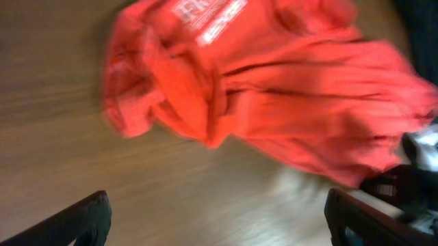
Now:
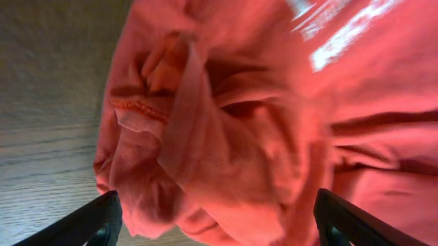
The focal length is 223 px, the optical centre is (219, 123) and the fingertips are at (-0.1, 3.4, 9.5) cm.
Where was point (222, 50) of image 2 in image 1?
[163, 36]
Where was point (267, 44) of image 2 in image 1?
[180, 32]
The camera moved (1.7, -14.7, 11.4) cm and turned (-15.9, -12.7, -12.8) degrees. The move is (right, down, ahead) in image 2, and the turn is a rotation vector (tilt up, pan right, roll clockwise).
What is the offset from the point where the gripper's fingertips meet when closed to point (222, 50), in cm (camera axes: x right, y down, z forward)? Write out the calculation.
Same point in image 1: (163, 36)
Lens distortion: small
With the camera's turn undone = (163, 36) rotated by (15.9, 12.7, 12.8) degrees = (239, -50)
Disparity in y = -50 − 50 = -100 px
Pixels from centre = -50 − 123 = -173 px
Depth = (focal length × move down − pixels from centre × move ahead) ÷ disparity = (223 × (-14.7) − (-173) × 11.4) ÷ (-100) = (-3278.1 − (-1972.2)) ÷ (-100) = -1305.9 ÷ (-100) = 13.1 cm
Right of the camera = (x − centre x) × depth ÷ focal length = (222 − 219) × 13.1 ÷ 223 = 0.2 cm
Down from the camera = (y − centre y) × depth ÷ focal length = (50 − 123) × 13.1 ÷ 223 = -4.3 cm
From the fingertips = (right, down, depth) − fingertips = (0.2, -4.3, 13.1) − (-0.1, 3.4, 9.5) = (0.3, -7.7, 3.6) cm
Between the fingers? no
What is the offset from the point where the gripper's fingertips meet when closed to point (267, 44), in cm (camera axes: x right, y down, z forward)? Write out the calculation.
Same point in image 1: (180, 32)
Lens distortion: small
With the camera's turn undone = (180, 32) rotated by (15.9, 12.7, 12.8) degrees = (260, -53)
Disparity in y = -53 − 44 = -97 px
Pixels from centre = -53 − 123 = -176 px
Depth = (focal length × move down − pixels from centre × move ahead) ÷ disparity = (223 × (-14.7) − (-176) × 11.4) ÷ (-97) = (-3278.1 − (-2006.4)) ÷ (-97) = -1271.7 ÷ (-97) = 13.1 cm
Right of the camera = (x − centre x) × depth ÷ focal length = (267 − 219) × 13.1 ÷ 223 = 2.8 cm
Down from the camera = (y − centre y) × depth ÷ focal length = (44 − 123) × 13.1 ÷ 223 = -4.6 cm
From the fingertips = (right, down, depth) − fingertips = (2.8, -4.6, 13.1) − (-0.1, 3.4, 9.5) = (2.9, -8.0, 3.6) cm
Between the fingers? no
